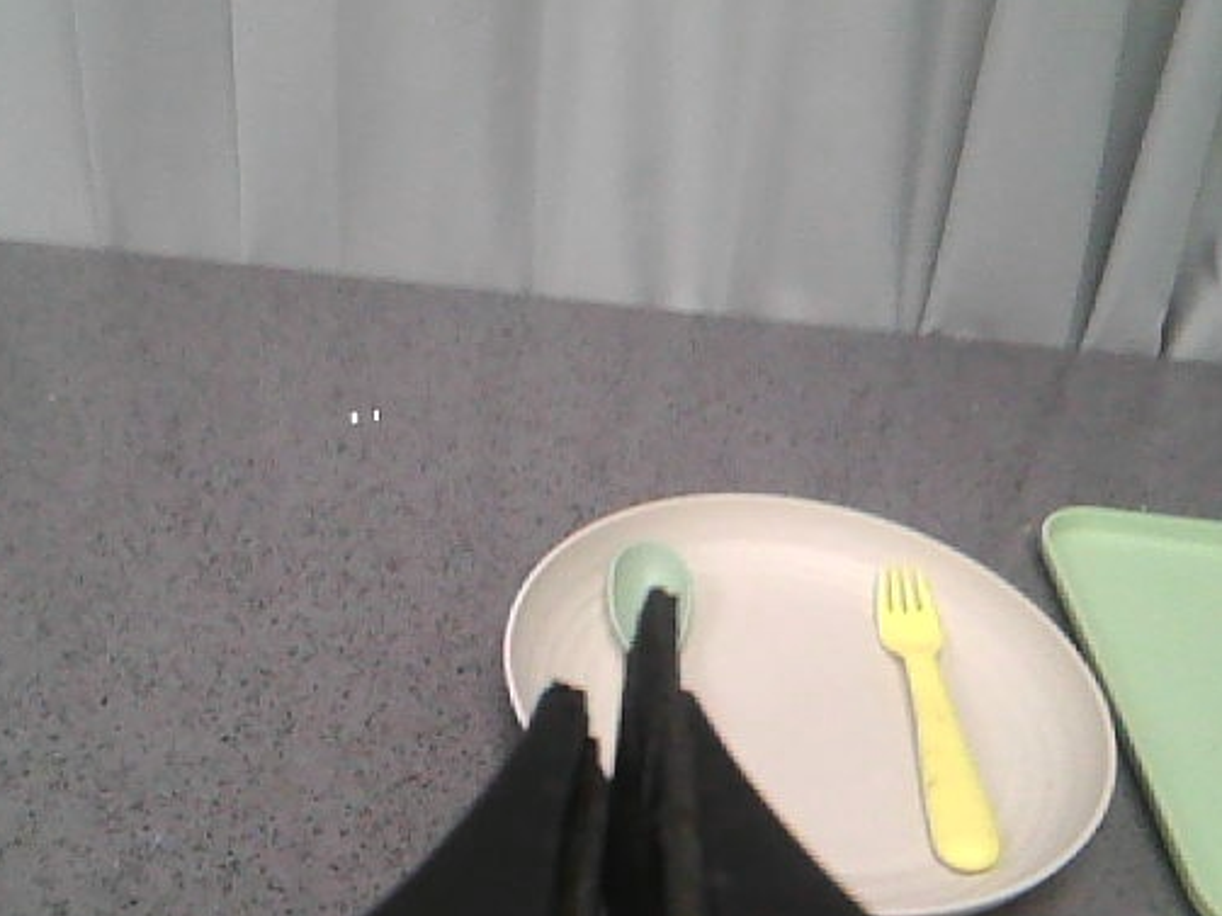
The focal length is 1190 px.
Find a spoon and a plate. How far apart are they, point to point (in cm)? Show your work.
Spoon: at (647, 567), depth ≈ 49.7 cm
Plate: at (800, 688), depth ≈ 47.6 cm
Offset across the image ≈ 7.7 cm
Depth offset = 49.7 − 47.6 = 2.1 cm
Distance = √(offset across the image² + depth offset²) = √(7.7² + 2.1²) = 8.0 cm
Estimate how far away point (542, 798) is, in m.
0.092
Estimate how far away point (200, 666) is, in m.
0.456
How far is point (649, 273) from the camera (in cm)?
77.2
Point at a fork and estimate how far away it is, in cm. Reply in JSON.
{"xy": [960, 822], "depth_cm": 41.3}
